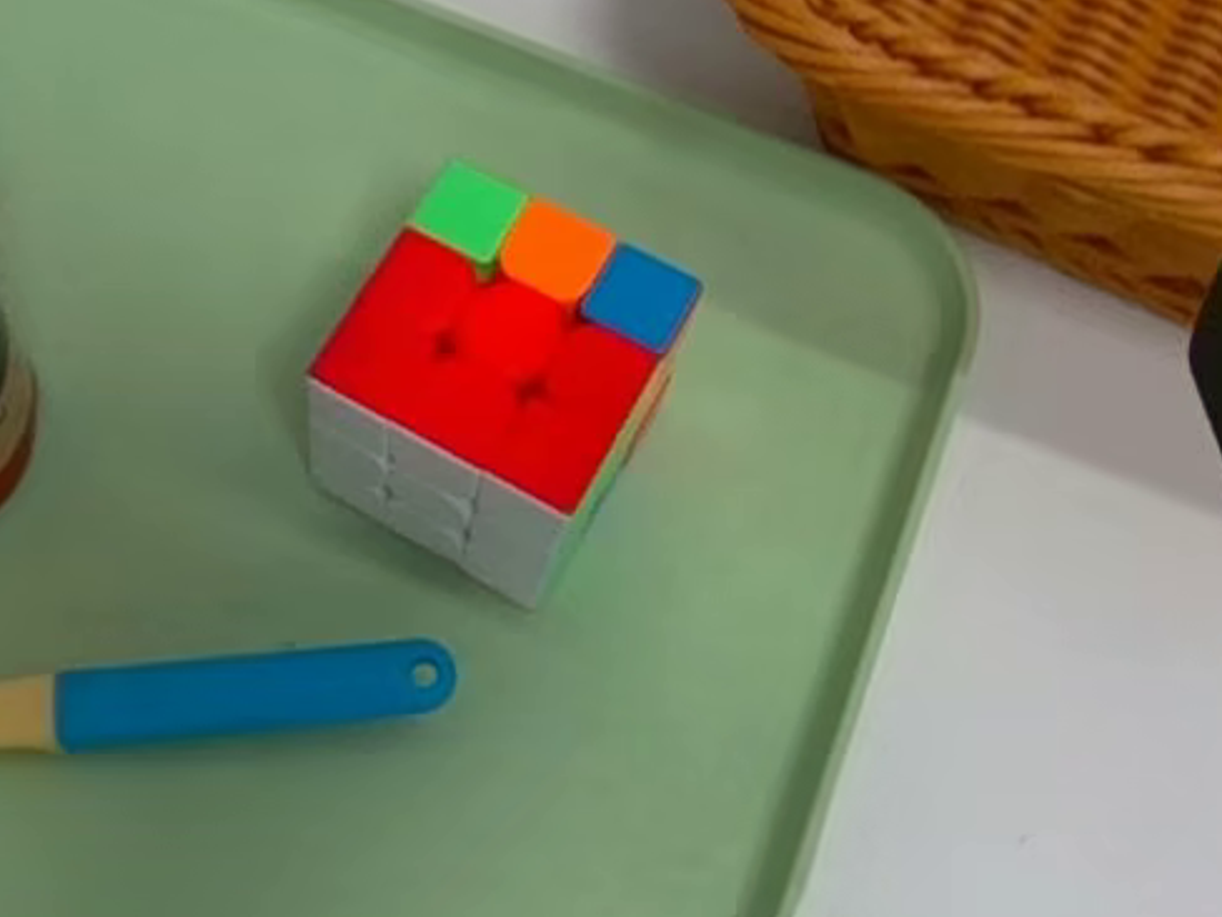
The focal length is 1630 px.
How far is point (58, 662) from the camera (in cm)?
32.8
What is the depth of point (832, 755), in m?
0.32
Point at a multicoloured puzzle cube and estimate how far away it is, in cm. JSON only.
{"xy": [487, 377], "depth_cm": 29.8}
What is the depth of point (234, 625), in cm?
33.3
